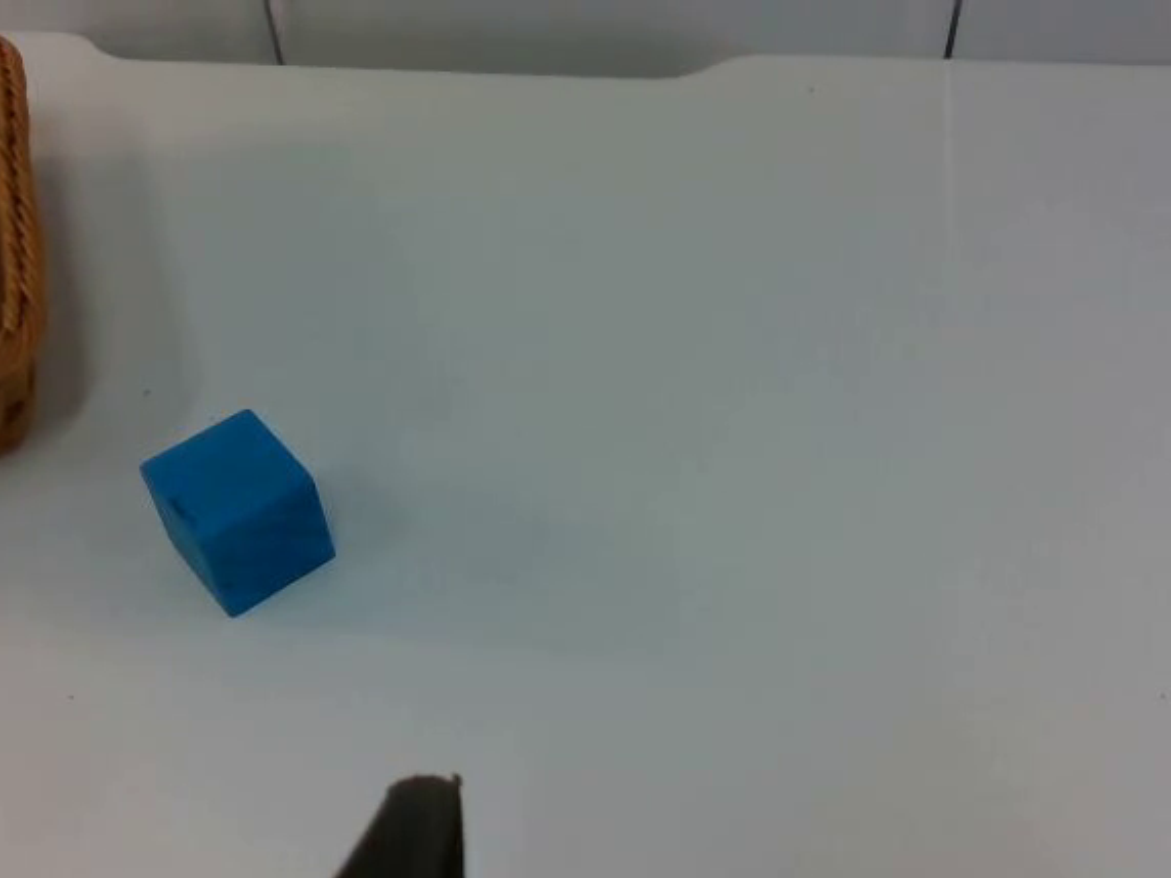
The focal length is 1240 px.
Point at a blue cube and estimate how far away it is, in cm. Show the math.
Location: (236, 500)
Opposite edges: (197, 435), (287, 584)
Apparent size = √((287 - 197)² + (584 - 435)²) = 174 px
Actual size ≈ 6.7 cm
Depth = focal length × actual size / apparent size = 1240 × 6.7 / 174 = 47.7 cm
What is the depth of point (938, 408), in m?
0.531
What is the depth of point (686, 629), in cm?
46.8
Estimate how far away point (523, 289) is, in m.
0.602
